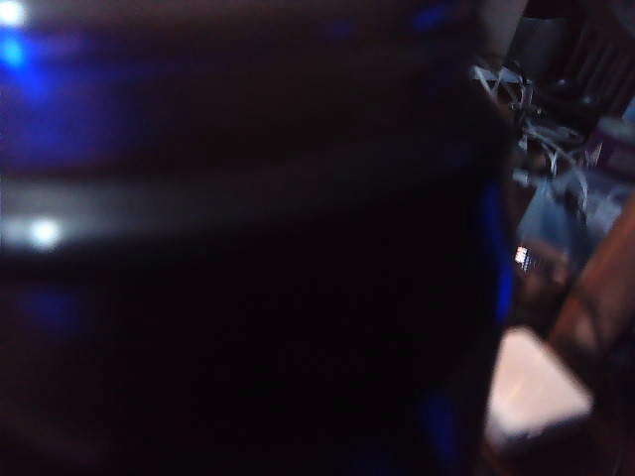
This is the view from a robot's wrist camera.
the spot at (557, 287) or the spot at (564, 422) in front ... the spot at (564, 422)
depth at the spot at (537, 405) ... 31.0 centimeters
camera range to the spot at (549, 442) ... 31.1 centimeters
